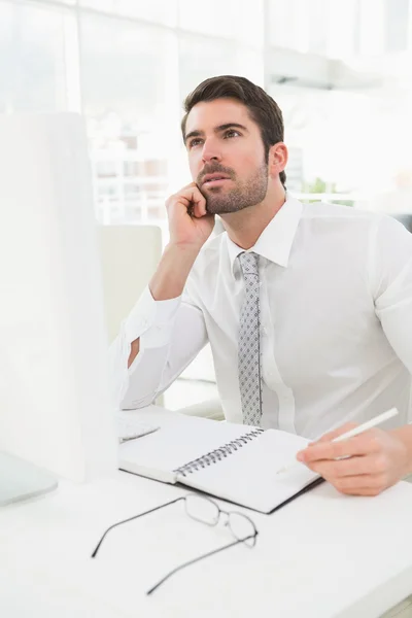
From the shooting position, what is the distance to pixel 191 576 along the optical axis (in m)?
0.68

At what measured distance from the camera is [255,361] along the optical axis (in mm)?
1499

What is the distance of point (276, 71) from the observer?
7.10 m

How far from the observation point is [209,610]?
0.62m

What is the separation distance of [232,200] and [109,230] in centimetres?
42

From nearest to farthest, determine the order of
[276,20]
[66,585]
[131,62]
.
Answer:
1. [66,585]
2. [131,62]
3. [276,20]

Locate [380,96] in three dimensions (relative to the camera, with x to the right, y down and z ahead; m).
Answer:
(1.92, -2.34, 7.68)

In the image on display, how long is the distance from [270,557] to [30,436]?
276 millimetres

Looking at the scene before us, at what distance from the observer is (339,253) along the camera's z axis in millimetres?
1525

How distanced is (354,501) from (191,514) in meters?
0.20

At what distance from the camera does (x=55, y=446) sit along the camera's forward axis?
70cm

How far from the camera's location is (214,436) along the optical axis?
1.07 meters

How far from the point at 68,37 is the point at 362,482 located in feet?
16.7

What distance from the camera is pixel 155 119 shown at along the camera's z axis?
6125mm

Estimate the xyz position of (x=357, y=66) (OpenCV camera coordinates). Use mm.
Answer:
(1681, -2683, 7738)

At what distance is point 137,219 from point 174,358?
15.8ft

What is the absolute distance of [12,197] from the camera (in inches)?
24.6

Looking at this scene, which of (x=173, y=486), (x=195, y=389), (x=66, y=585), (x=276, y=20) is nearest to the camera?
(x=66, y=585)

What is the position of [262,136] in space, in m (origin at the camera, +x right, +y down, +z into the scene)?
(0.14, -0.42, 1.69)

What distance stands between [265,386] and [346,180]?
21.5 feet

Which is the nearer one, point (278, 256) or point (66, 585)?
point (66, 585)

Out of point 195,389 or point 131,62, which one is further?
point 131,62

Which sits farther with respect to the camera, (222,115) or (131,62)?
(131,62)
